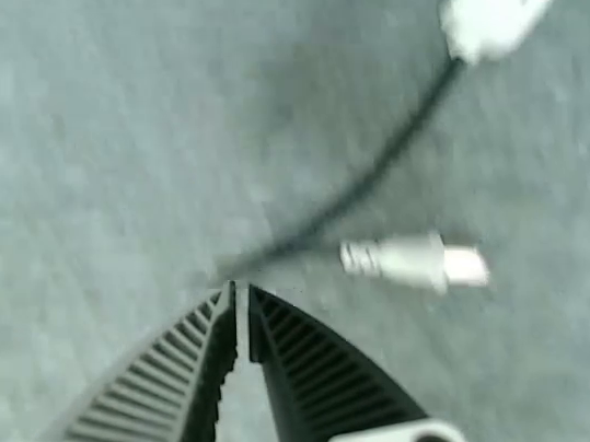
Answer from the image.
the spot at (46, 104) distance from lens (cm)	19
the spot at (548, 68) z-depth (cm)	18
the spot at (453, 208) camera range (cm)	19
